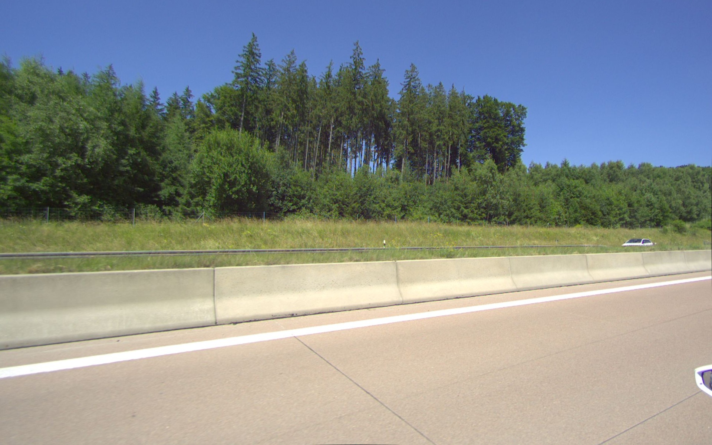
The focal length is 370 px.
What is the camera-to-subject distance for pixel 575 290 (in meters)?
8.71

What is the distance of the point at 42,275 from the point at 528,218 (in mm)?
63433

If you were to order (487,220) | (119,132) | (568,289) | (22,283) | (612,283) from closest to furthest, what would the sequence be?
(22,283) → (568,289) → (612,283) → (119,132) → (487,220)

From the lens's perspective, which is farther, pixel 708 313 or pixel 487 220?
pixel 487 220

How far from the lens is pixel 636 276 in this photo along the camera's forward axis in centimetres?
1152

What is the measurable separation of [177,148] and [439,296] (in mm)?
36577

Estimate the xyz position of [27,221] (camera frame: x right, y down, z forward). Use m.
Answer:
(-21.97, -0.22, 24.25)

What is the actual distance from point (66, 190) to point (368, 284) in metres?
30.3

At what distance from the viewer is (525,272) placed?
9496 millimetres

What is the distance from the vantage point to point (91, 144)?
1070 inches

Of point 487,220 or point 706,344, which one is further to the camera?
point 487,220

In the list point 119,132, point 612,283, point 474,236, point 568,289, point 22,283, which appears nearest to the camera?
point 22,283

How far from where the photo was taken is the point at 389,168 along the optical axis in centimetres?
5996

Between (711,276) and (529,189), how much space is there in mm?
53033

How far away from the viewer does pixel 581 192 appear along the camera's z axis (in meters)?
74.1

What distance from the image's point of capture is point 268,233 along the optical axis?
2972 cm

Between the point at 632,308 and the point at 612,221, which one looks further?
the point at 612,221

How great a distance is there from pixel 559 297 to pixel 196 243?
23.1m

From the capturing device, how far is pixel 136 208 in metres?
30.8

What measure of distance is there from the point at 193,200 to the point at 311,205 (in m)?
12.1

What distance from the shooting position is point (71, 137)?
26.7 metres

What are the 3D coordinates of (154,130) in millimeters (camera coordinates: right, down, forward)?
(-20369, -9073, 36401)

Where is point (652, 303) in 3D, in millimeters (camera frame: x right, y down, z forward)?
(5868, 1513, 7301)
